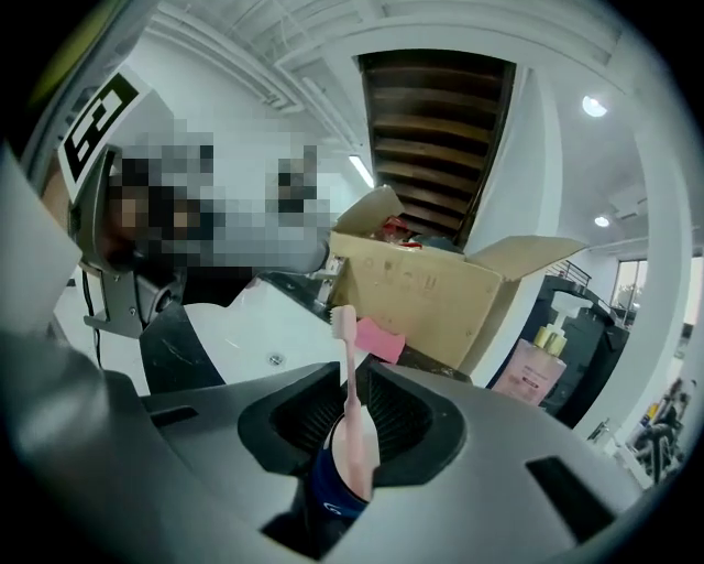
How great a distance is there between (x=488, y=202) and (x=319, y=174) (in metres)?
2.629

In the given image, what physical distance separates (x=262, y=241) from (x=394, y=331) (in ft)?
1.509

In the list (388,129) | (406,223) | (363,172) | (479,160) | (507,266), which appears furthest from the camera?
(363,172)

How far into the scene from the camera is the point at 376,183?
1.995 metres

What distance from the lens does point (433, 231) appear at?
2.100m

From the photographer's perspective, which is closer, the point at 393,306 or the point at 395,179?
the point at 393,306

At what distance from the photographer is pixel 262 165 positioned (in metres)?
1.829

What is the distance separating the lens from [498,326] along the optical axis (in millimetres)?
497

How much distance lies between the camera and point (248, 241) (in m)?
0.069

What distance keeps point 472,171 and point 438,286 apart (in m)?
1.672

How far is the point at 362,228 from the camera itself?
0.743m

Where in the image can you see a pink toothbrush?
(352, 405)

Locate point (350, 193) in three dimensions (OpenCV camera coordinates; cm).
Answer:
(-5.7, -196.2, 343.1)

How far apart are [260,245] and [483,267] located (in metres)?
0.637

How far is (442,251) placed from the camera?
0.840 m

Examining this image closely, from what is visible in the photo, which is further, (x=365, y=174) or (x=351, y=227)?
(x=365, y=174)

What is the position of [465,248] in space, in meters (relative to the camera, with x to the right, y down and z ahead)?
(1.452, -0.431, 1.881)

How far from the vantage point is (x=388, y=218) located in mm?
796
